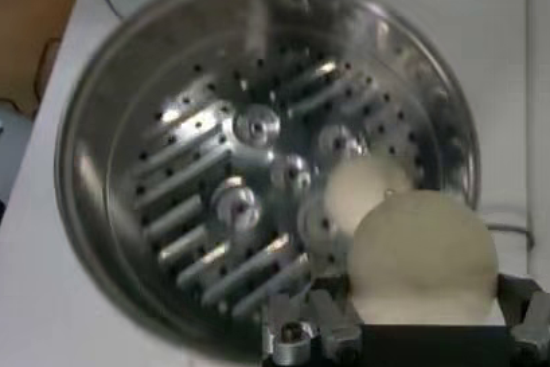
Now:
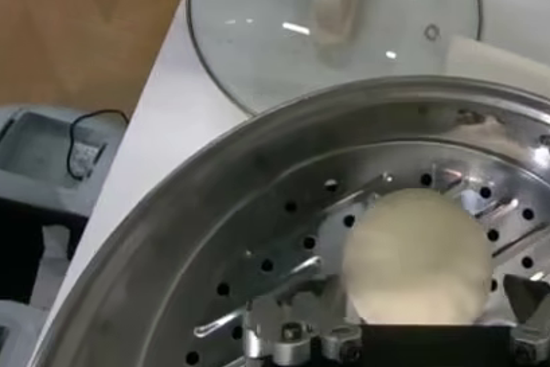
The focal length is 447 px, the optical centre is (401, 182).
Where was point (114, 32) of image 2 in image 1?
out of view
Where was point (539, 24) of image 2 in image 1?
out of view
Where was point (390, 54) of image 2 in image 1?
hidden
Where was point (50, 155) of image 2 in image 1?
out of view
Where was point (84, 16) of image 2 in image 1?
out of view
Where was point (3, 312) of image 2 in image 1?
out of view
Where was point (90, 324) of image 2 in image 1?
[87, 100]
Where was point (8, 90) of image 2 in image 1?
out of view
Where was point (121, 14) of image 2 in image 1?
out of view
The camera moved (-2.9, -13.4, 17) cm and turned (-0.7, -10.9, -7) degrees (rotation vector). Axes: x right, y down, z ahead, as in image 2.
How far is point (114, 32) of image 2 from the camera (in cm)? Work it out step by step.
In image 1: out of view, so can't triangulate
Depth by eye ≈ 118.7 cm
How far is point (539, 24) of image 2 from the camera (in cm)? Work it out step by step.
In image 1: out of view, so can't triangulate
Depth by eye ≈ 45.6 cm
